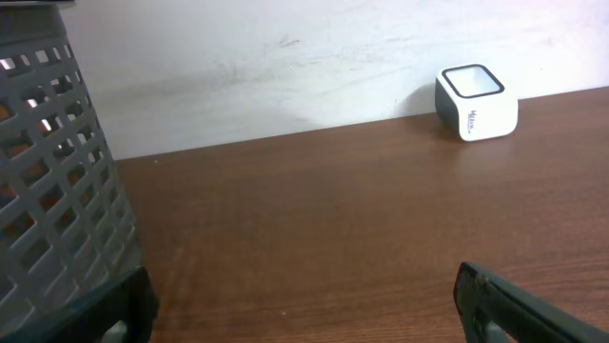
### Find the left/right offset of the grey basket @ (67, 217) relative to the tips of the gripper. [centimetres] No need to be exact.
Something like 20 cm to the left.

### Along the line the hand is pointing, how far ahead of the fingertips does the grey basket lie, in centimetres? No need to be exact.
Estimated 14 cm.

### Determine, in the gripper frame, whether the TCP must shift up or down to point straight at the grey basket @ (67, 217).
It's down in the gripper's frame.

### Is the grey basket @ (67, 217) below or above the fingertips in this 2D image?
The grey basket @ (67, 217) appears above the fingertips in the 2D image.

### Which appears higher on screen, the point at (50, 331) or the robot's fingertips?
The robot's fingertips are higher in the image.

